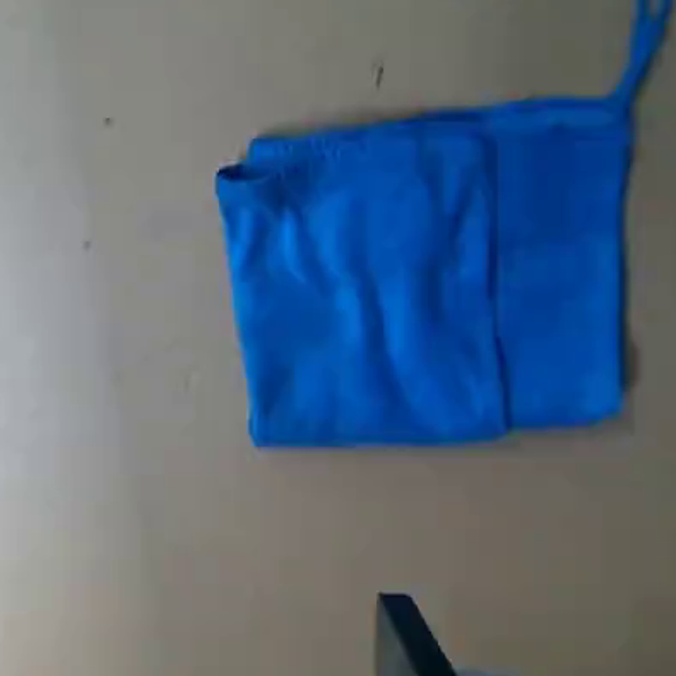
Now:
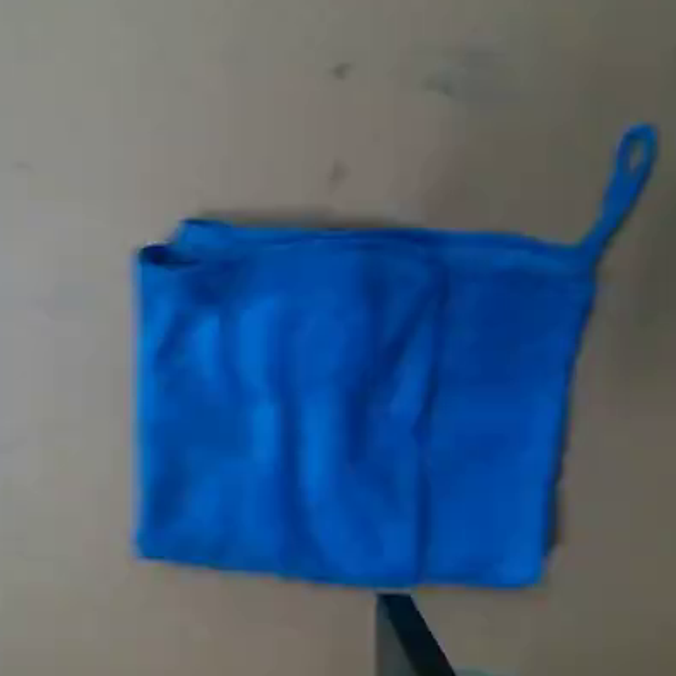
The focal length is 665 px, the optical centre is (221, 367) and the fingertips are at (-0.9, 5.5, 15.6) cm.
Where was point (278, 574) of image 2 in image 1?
[381, 443]
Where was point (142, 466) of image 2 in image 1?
[247, 365]
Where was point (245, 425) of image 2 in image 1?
[332, 313]
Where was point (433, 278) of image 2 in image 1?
[481, 151]
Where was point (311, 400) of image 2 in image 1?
[388, 282]
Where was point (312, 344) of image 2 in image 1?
[380, 230]
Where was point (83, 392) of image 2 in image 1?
[189, 307]
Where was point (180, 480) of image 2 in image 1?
[283, 372]
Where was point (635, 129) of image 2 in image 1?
out of view
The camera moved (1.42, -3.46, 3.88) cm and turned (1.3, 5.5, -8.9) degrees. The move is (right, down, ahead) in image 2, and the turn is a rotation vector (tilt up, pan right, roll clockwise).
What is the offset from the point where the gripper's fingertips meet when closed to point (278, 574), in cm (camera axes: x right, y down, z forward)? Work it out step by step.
In image 1: (381, 443)
Lens distortion: small
Corrected for the turn = (381, 443) rotated by (-1.3, -5.5, 8.9) degrees = (301, 475)
Shift in y = 475 - 574 = -99 px
Pixels from centre = 475 - 367 = 108 px
Depth = (focal length × move down - pixels from centre × move ahead) / shift = (665 × (-3.46) - 108 × 3.88) / (-99) = (-2300.9 - 419.04) / (-99) = -2719.94 / (-99) = 27.5 cm
Right of the camera = (x - centre x) × depth / focal length = (278 - 221) × 27.5 / 665 = 2.4 cm
Down from the camera = (y - centre y) × depth / focal length = (574 - 367) × 27.5 / 665 = 8.6 cm
From the fingertips = (right, down, depth) - fingertips = (2.4, 8.6, 27.5) - (-0.9, 5.5, 15.6) = (3.3, 3.1, 11.9) cm
Between the fingers? no
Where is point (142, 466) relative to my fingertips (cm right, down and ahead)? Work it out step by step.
In image 1: (247, 365)
Lens distortion: small
Corrected for the turn = (247, 365) rotated by (-1.3, -5.5, 8.9) degrees = (182, 379)
Shift in y = 379 - 466 = -87 px
Pixels from centre = 379 - 367 = 12 px
Depth = (focal length × move down - pixels from centre × move ahead) / shift = (665 × (-3.46) - 12 × 3.88) / (-87) = (-2300.9 - 46.56) / (-87) = -2347.46 / (-87) = 27.0 cm
Right of the camera = (x - centre x) × depth / focal length = (142 - 221) × 27.0 / 665 = -3.2 cm
Down from the camera = (y - centre y) × depth / focal length = (466 - 367) × 27.0 / 665 = 4.0 cm
From the fingertips = (right, down, depth) - fingertips = (-3.2, 4.0, 27.0) - (-0.9, 5.5, 15.6) = (-2.3, -1.5, 11.4) cm
Between the fingers? no
